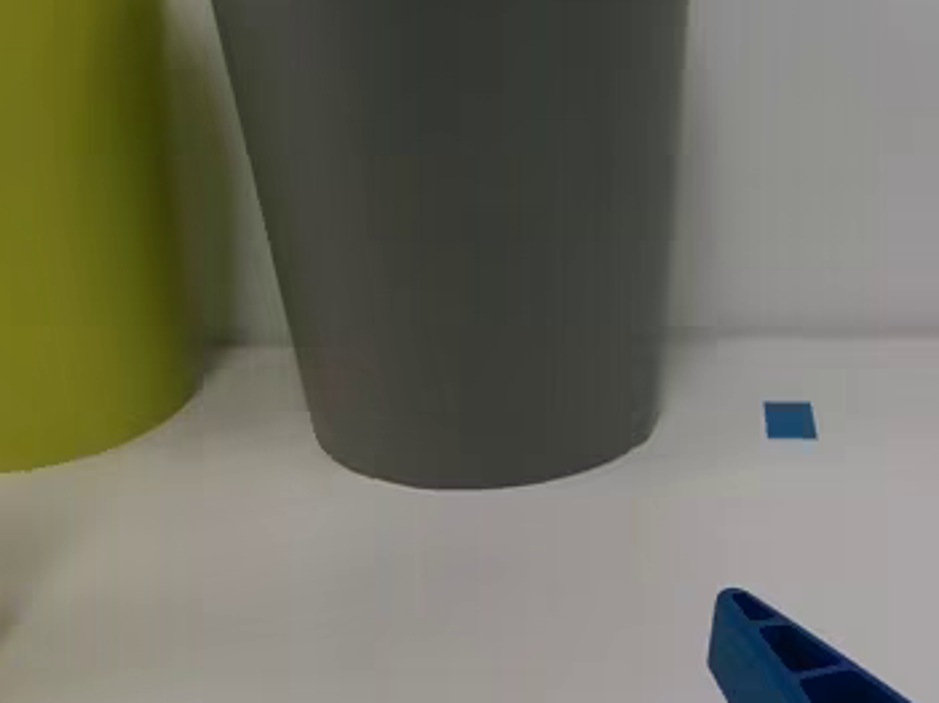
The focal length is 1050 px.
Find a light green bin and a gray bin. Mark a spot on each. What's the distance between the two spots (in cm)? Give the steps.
Light green bin: pixel (17, 145), depth ≈ 43.9 cm
Gray bin: pixel (464, 145), depth ≈ 36.3 cm
Gap across the image ≈ 17.8 cm
Depth gap = 43.9 - 36.3 = 7.6 cm
Distance = √(gap across the image² + depth gap²) = √(17.8² + 7.6²) = 19.4 cm
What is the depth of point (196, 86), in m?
0.569
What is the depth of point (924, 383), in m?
0.462
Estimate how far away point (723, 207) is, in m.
0.521
